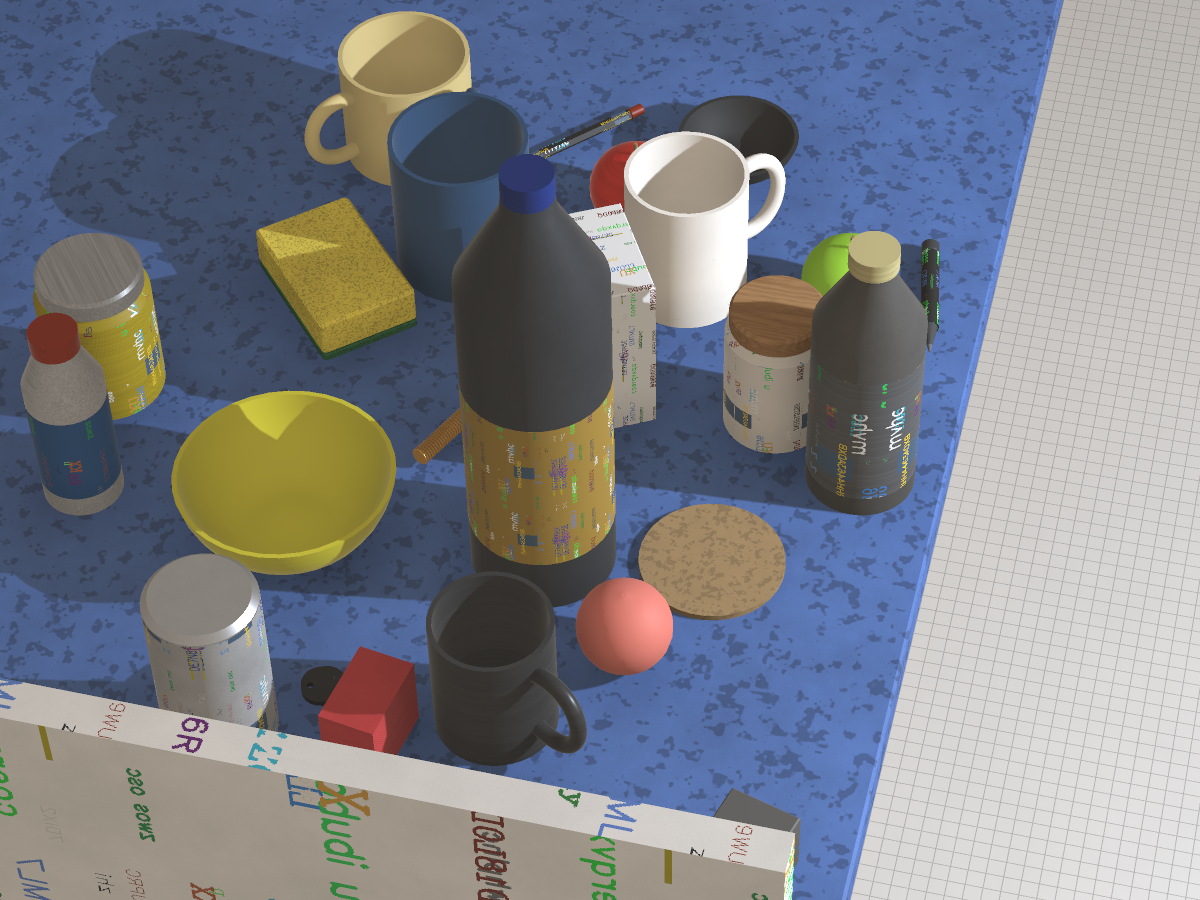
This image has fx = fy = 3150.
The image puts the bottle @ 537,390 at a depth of 6 feet.
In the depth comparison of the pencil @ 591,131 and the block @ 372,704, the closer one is the block.
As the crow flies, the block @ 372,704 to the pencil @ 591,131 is 2 feet.
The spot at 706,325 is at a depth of 7 feet.
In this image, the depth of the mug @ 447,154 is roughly 7 feet.
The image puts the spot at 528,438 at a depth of 6 feet.
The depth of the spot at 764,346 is 6 feet.
